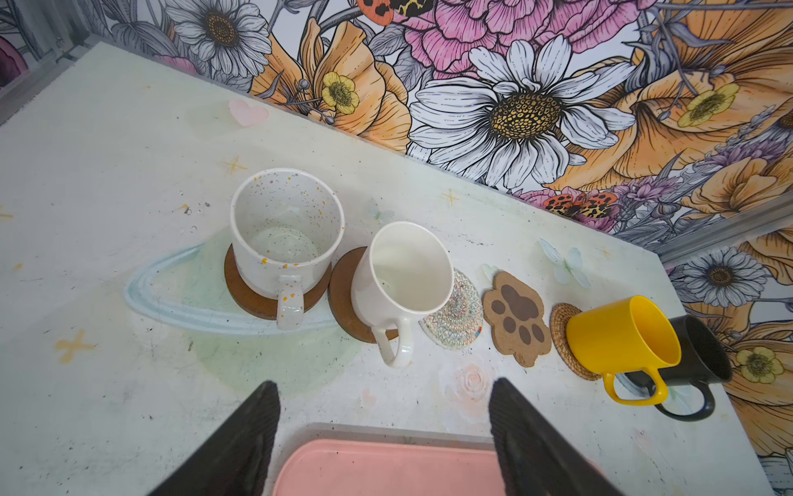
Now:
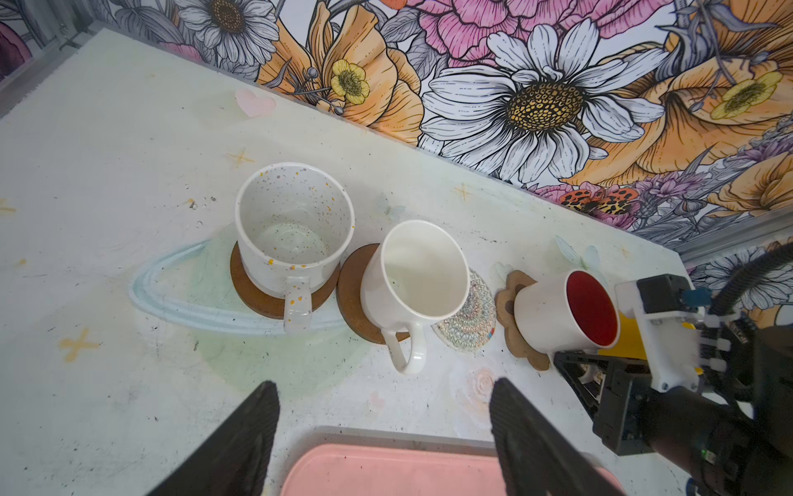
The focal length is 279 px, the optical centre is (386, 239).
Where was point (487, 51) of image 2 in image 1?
[469, 64]
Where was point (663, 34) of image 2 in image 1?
[629, 49]
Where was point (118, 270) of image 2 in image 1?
[114, 274]
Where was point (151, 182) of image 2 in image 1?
[146, 189]
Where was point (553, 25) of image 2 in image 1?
[529, 41]
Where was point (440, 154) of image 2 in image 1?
[428, 161]
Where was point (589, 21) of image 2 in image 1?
[561, 37]
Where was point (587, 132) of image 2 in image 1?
[566, 139]
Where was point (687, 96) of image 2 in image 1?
[655, 106]
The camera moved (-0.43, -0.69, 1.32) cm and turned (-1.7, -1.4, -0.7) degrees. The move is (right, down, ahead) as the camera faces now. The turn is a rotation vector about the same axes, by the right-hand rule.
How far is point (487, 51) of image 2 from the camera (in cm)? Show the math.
Match in image 1: (469, 64)
Lens distortion: small, but non-square pixels can throw off triangulation
Estimated depth ≈ 36.2 cm
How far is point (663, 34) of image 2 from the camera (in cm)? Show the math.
Match in image 1: (629, 49)
Lens distortion: small, but non-square pixels can throw off triangulation
Estimated depth ≈ 32.9 cm
